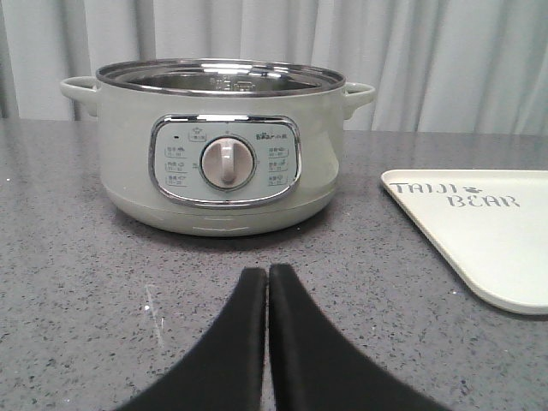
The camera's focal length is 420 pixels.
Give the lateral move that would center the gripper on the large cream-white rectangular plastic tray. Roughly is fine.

Maybe 230 mm to the right.

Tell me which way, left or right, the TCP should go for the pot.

left

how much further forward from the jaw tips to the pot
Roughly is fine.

It's 207 mm.

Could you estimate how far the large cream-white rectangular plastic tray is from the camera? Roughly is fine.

The large cream-white rectangular plastic tray sits about 437 mm away.

